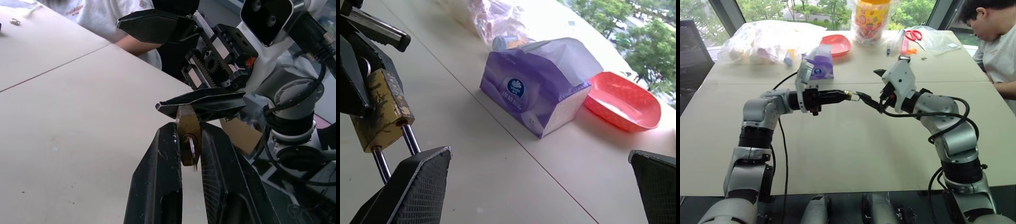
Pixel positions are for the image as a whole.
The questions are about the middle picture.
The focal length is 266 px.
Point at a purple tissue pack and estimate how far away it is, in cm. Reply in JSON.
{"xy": [535, 85], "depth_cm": 32.4}
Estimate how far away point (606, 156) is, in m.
0.368
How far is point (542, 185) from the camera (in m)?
0.301
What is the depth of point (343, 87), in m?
0.112
